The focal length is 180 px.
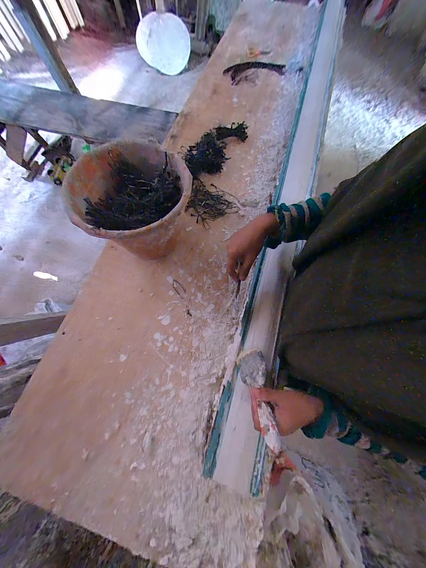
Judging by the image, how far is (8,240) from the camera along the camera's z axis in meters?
1.442

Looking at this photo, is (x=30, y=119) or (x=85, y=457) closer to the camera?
(x=85, y=457)

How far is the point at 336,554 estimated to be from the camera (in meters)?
0.657

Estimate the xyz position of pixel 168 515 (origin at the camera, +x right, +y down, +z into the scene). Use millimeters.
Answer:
(-92, 475, 368)

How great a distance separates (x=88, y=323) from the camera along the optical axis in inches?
19.40

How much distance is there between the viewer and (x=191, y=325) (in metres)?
0.489

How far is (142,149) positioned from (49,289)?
1387mm

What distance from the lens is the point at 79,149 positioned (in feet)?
5.291

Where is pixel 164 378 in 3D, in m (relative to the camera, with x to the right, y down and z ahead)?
(-0.120, 0.235, 0.447)

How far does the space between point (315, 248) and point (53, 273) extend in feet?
5.620

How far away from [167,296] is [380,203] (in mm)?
509

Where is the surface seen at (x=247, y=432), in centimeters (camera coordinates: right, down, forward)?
(7.1, 30.2, 36.4)

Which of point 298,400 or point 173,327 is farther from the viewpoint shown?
point 173,327

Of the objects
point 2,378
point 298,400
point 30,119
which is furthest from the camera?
point 30,119

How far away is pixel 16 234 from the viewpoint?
1.453 metres

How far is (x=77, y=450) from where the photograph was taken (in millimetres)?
411

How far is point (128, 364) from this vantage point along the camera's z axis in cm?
46.0

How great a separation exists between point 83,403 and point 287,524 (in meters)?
0.898

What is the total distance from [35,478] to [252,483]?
1.525 feet

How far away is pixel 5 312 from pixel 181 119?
1688mm

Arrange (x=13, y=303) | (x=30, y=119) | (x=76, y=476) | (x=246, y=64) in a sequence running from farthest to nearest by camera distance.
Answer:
(x=13, y=303), (x=30, y=119), (x=246, y=64), (x=76, y=476)

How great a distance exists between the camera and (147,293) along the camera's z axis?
526 millimetres

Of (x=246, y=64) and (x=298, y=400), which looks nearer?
(x=298, y=400)
